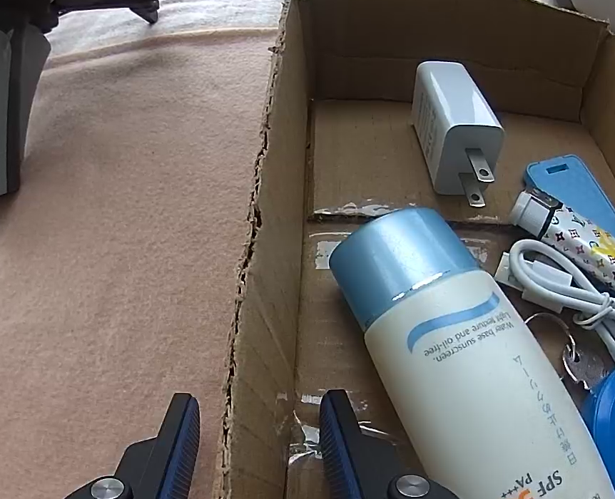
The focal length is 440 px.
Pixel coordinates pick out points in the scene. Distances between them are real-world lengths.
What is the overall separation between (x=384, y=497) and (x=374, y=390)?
57 mm

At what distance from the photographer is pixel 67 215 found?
0.178 meters

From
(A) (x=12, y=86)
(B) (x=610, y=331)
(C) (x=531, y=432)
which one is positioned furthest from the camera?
(A) (x=12, y=86)

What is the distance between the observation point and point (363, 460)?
86 millimetres

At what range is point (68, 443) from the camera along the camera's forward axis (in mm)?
120

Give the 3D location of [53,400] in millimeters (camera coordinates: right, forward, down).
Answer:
(-89, 129, 52)

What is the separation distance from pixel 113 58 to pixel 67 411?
22.8 centimetres

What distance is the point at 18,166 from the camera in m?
0.184

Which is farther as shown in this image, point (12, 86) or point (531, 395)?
point (12, 86)

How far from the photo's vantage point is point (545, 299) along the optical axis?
0.435 ft

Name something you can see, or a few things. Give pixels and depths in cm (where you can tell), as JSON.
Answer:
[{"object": "patterned lighter", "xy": [603, 260], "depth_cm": 13.3}, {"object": "sunscreen bottle", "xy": [475, 374], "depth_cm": 9.9}, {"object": "white cable", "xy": [589, 303]}, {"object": "white charger", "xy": [454, 132], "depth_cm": 14.8}]

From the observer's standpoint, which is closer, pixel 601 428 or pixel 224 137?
pixel 601 428

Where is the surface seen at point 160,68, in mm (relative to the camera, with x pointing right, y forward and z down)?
(-85, 237, -111)

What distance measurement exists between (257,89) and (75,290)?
134mm

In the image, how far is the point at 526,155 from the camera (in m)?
0.187

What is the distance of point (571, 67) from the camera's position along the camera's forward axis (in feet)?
0.590

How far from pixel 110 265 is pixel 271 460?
10.3 cm

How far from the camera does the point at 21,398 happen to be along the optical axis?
0.129 meters
